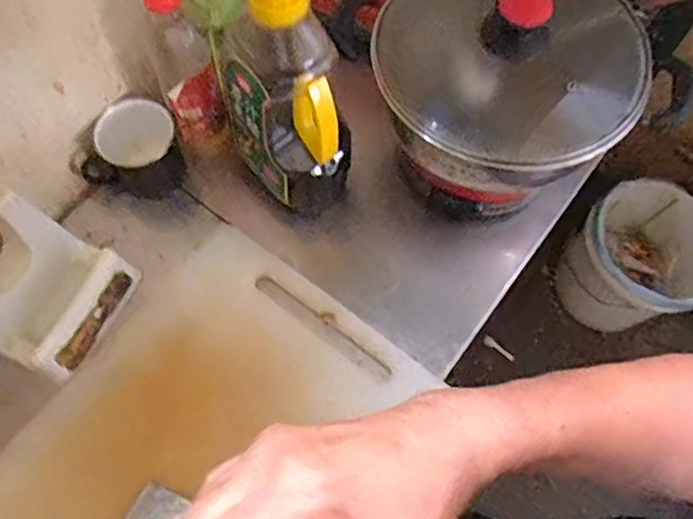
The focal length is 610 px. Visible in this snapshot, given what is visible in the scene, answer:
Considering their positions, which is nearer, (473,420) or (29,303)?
(473,420)

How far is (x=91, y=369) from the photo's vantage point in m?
0.607

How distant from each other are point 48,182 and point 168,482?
334mm

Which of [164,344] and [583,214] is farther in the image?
[583,214]

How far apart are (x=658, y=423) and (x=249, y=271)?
432 mm

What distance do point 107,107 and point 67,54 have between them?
0.276 feet

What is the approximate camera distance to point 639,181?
124.7 cm

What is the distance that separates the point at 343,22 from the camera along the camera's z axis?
73.8cm

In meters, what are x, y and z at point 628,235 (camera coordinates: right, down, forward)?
(0.629, -0.054, 1.381)

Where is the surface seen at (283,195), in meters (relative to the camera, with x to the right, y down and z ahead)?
(-0.067, -0.068, 0.645)

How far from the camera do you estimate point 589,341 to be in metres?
1.354

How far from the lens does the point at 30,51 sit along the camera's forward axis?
535mm

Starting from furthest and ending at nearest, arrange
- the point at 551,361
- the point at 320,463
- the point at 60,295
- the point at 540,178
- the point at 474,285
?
the point at 551,361, the point at 474,285, the point at 60,295, the point at 540,178, the point at 320,463

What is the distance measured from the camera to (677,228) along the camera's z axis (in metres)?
1.279

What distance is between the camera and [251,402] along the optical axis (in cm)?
62.4

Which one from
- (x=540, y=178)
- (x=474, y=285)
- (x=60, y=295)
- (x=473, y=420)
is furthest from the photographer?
(x=474, y=285)

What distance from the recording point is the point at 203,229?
679 mm

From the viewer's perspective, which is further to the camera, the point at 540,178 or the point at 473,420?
the point at 540,178

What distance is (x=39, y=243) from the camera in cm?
59.4

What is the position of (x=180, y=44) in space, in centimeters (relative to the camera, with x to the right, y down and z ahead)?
(-16.3, -21.1, 59.2)

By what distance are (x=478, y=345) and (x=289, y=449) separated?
1210 mm

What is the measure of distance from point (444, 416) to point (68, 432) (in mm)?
456

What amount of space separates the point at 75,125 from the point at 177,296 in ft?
0.689
